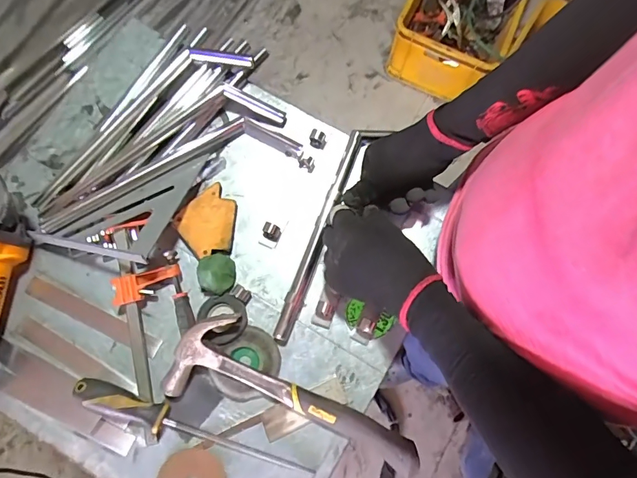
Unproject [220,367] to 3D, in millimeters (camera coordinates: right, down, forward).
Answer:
(-120, 157, 521)

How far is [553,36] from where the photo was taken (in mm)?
425

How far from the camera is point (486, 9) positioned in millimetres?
1549

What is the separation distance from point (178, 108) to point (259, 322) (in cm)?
32.0

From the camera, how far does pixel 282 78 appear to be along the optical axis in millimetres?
1663

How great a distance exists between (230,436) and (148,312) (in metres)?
0.19

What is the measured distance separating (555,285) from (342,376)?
313mm

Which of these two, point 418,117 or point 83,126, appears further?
point 418,117

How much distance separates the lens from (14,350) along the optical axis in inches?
21.78

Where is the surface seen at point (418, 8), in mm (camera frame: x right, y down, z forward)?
(369, -847, 1563)

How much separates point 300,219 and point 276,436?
0.29m

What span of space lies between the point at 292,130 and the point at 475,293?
348 millimetres

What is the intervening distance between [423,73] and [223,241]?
1.26m

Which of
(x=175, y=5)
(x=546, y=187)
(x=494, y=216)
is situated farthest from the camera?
(x=175, y=5)

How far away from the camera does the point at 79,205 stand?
559mm

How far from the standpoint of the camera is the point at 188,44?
0.63 metres

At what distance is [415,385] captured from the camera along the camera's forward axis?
139.9cm

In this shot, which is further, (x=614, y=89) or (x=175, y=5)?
(x=175, y=5)

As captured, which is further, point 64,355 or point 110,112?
point 110,112

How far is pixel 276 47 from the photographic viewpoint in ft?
5.51

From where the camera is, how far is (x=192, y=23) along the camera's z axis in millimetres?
1690

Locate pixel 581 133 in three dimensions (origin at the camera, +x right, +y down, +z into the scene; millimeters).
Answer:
(171, -69, 277)

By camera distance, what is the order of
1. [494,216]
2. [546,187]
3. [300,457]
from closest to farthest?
[546,187] → [494,216] → [300,457]
